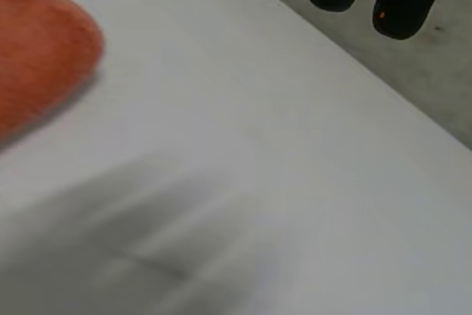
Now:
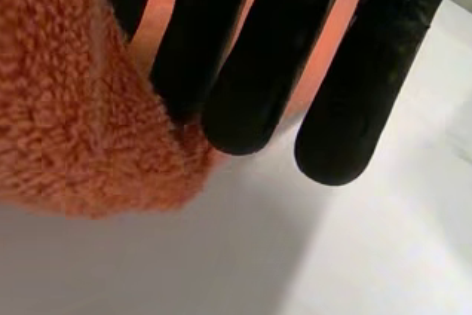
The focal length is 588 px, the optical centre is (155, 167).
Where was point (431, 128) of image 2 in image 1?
out of view
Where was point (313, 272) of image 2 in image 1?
out of view
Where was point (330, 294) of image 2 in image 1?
out of view
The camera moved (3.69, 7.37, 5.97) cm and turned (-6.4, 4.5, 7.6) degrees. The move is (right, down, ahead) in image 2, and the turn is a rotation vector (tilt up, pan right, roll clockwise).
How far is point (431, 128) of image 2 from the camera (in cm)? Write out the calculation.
Match in image 1: out of view, so can't triangulate
Estimated depth ≈ 26.8 cm
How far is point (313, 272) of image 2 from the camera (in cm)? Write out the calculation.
Match in image 1: out of view, so can't triangulate
Estimated depth ≈ 15.3 cm
